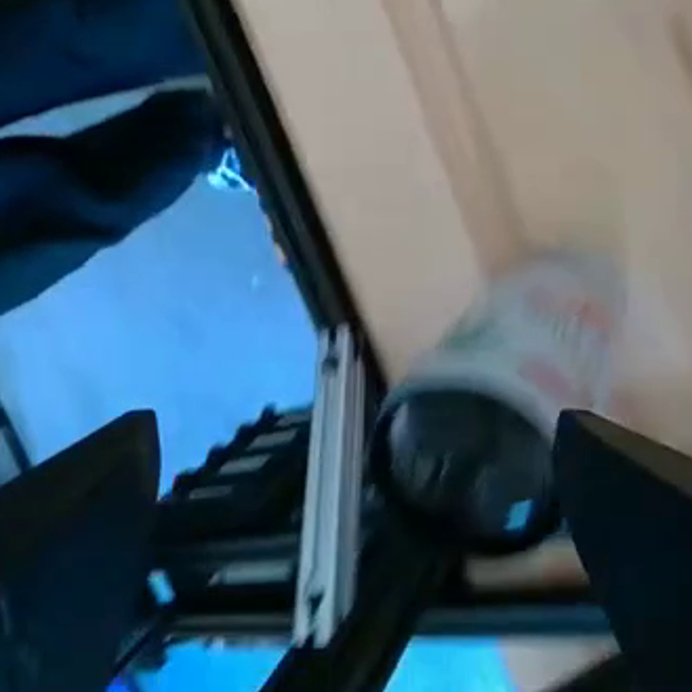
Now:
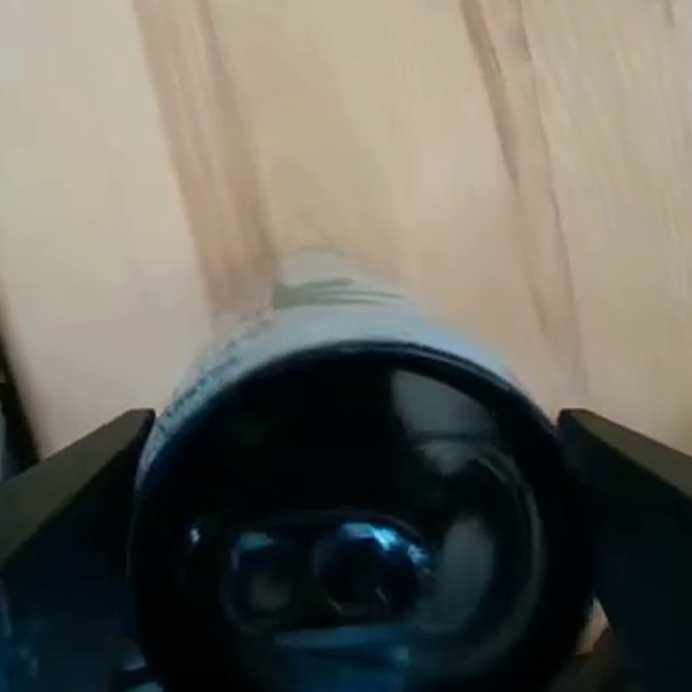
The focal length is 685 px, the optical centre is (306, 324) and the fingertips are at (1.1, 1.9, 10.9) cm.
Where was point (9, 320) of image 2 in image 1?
[358, 296]
